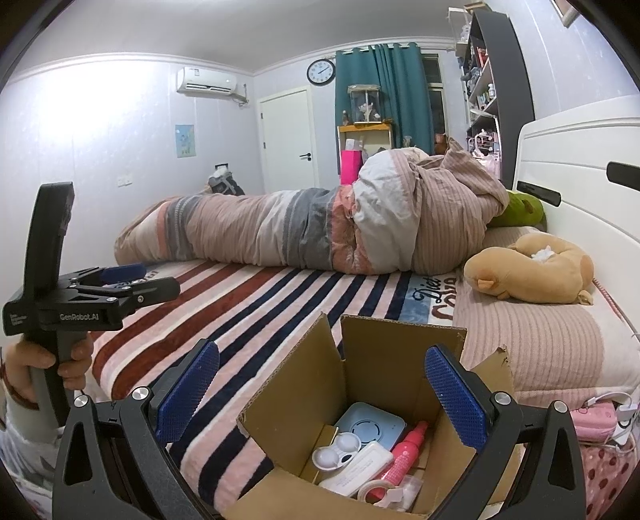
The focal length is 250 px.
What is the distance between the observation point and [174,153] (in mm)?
2159

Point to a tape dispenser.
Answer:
[378, 494]

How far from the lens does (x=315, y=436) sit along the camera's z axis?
0.233 meters

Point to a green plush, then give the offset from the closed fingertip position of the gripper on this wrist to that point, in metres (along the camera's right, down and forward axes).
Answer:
(520, 210), offset (0.668, -0.245, 0.469)

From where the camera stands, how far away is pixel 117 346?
44.4cm

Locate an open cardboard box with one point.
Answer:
(280, 404)

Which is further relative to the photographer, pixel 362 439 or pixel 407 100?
pixel 407 100

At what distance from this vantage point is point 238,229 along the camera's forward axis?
784mm

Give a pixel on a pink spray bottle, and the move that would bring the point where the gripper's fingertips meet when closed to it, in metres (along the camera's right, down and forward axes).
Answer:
(406, 452), offset (0.098, 0.168, 0.084)

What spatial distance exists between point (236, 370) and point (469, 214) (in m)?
0.643

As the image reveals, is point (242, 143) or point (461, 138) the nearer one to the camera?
point (461, 138)

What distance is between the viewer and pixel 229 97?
2615 millimetres

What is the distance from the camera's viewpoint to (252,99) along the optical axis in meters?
2.967

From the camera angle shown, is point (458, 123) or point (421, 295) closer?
point (421, 295)

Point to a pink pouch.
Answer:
(592, 418)

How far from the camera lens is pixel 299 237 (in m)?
0.736

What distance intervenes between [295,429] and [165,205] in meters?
1.018

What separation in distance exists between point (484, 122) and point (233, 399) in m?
2.407

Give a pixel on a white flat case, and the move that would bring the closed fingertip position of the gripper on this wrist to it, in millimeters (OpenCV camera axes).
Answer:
(358, 470), offset (40, 171, 66)

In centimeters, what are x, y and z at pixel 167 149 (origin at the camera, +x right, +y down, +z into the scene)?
(-166.9, -134.6, 206.0)

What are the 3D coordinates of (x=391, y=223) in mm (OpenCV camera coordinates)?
(181, -127, 598)

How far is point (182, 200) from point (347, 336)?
92.6 centimetres

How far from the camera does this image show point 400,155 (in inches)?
24.73
